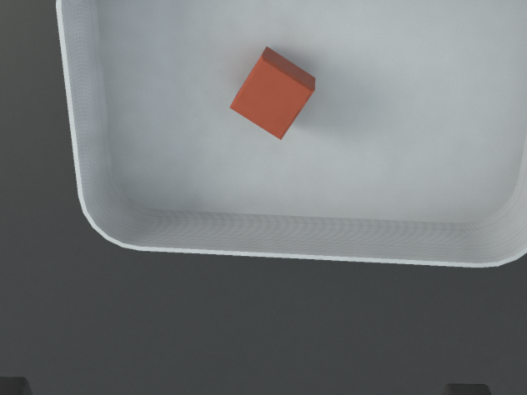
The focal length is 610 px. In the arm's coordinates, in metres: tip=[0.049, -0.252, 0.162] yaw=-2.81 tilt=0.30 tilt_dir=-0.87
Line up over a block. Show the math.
Block: pixel (273, 93)
Where the gripper would land: (286, 123)
Gap right in the picture ≈ -0.005 m
Gap up in the picture ≈ 0.022 m
Picture right, in the arm's axes = (cos(yaw), sin(yaw)) = (cos(-2.81), sin(-2.81)) = (-0.946, -0.326)
Picture up, in the arm's axes = (-sin(yaw), cos(yaw)) = (0.326, -0.946)
Move = gap right × picture right + gap up × picture up = -0.005 × (-0.946, -0.326) + 0.022 × (0.326, -0.946) = (0.012, -0.019) m
Target = tip + move = (0.049, -0.252) + (0.012, -0.019) = (0.061, -0.271) m
Distance to move = √(0.012² + (-0.019)²) = 0.022 m
Already lined up (within 0.02 m)? 0.022 ≥ 0.02, so no
